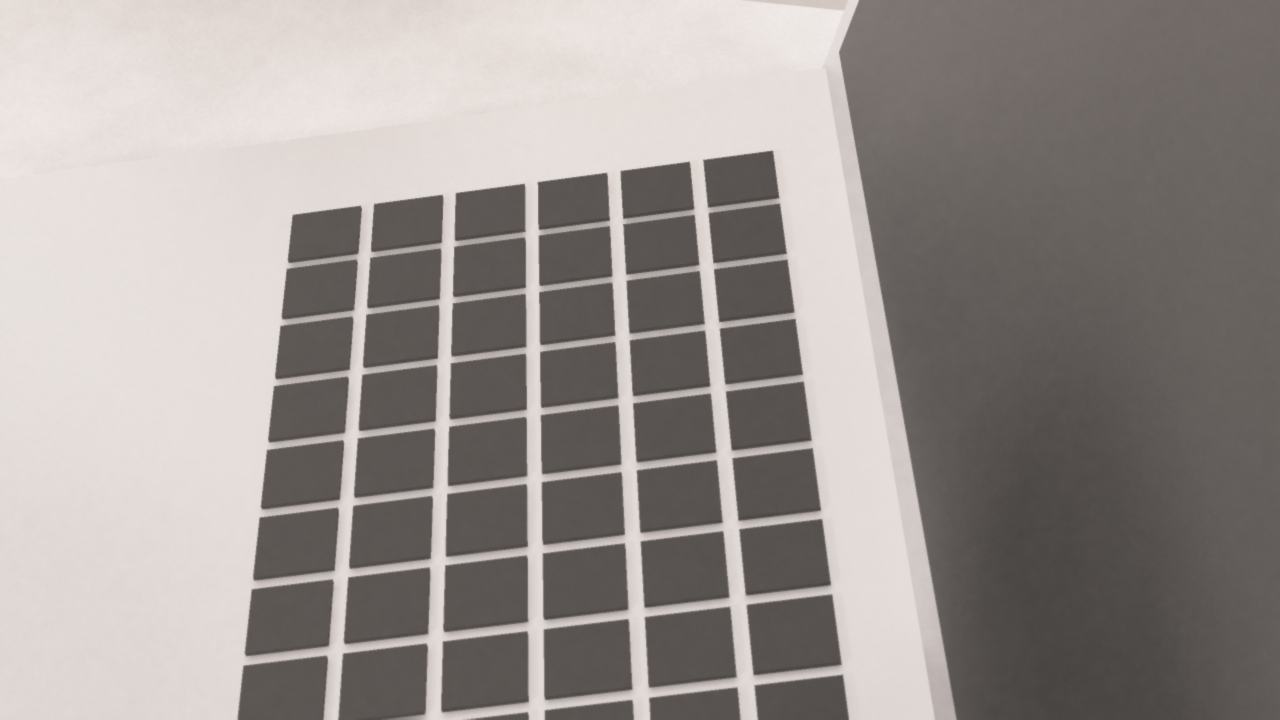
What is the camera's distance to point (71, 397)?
0.497 m

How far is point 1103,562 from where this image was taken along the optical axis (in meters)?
0.344

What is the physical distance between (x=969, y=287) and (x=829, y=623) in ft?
0.217

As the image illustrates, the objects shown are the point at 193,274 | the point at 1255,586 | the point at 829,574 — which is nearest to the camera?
the point at 1255,586

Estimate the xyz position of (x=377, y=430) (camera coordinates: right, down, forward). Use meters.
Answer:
(-0.054, 0.015, 0.477)

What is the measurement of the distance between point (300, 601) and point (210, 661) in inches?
0.80

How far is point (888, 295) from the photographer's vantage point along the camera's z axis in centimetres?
46.8

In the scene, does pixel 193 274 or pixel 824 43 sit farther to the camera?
pixel 824 43

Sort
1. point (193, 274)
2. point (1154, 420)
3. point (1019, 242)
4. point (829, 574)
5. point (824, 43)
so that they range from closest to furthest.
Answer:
point (1154, 420)
point (1019, 242)
point (829, 574)
point (193, 274)
point (824, 43)

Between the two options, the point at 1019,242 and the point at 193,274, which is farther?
the point at 193,274

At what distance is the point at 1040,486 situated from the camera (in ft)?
1.224

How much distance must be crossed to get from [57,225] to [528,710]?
0.195 metres

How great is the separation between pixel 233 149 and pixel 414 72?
0.057m

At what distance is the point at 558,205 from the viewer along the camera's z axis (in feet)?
1.708

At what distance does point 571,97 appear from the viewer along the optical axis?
571 mm

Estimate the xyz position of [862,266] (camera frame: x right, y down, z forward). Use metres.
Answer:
(0.047, -0.020, 0.491)

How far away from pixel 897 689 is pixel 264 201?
8.17 inches

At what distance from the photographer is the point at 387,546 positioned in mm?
451

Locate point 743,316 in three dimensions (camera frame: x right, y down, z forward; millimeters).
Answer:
(22, -9, 486)

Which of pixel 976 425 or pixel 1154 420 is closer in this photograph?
pixel 1154 420

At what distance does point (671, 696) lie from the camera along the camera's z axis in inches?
16.33

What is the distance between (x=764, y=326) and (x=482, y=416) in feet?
0.202

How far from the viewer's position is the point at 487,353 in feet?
1.606
